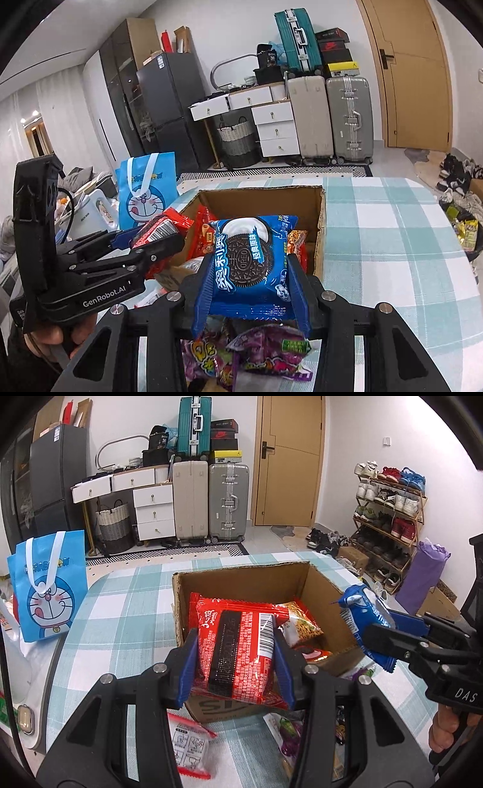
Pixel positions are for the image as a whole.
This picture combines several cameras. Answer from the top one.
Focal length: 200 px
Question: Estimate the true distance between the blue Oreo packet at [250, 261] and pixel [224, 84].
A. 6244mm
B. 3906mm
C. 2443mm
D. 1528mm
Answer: C

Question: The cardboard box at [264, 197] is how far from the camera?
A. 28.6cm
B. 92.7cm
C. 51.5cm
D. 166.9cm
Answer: A

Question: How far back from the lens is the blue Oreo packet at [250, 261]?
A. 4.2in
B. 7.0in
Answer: A

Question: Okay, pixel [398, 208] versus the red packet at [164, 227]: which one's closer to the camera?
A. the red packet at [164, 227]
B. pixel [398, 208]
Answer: A

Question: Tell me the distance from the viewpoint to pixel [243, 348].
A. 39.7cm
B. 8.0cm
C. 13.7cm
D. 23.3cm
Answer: C

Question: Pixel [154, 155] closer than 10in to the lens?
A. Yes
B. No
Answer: B

